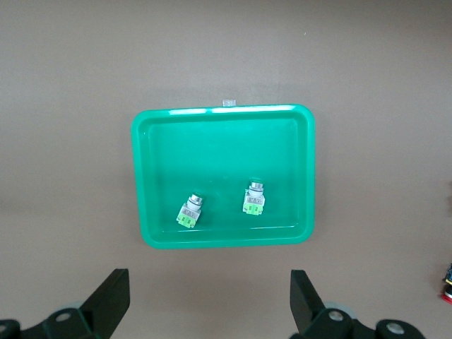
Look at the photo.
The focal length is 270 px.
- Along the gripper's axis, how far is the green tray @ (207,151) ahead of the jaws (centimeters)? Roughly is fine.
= 37
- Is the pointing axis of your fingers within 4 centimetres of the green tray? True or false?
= False
